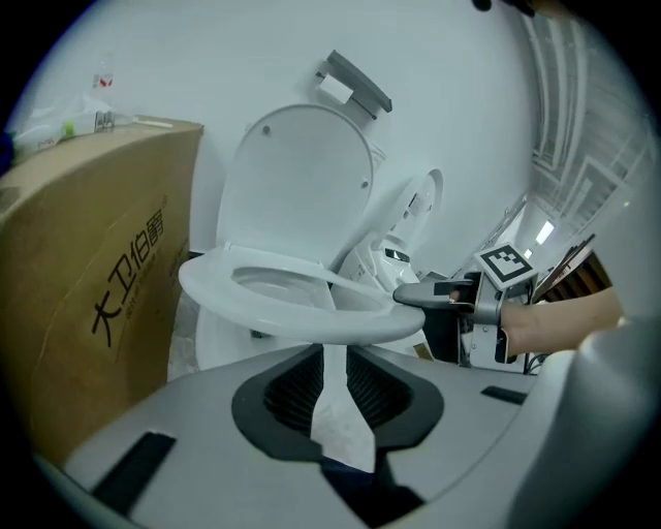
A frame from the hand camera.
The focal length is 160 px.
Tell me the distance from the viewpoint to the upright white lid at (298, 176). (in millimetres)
326 mm
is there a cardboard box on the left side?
yes, a big brown one
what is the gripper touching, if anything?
its white finger looks to be up against the seat of the nearer toilet.
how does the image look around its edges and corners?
it's a wide fisheye view that goes dark in the corners.
